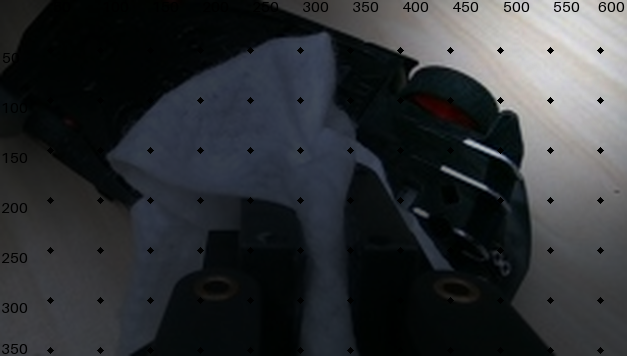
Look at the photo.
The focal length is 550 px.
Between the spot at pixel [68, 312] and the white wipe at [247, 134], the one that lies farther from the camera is the spot at pixel [68, 312].
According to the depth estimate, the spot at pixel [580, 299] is 0.147 m from the camera.
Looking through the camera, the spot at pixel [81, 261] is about 0.145 m away.
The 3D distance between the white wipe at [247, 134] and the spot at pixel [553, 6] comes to 0.163 m.
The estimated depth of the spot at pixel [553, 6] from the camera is 0.206 m.
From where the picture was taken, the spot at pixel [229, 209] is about 0.090 m away.
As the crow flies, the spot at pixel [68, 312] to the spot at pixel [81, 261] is 0.014 m.
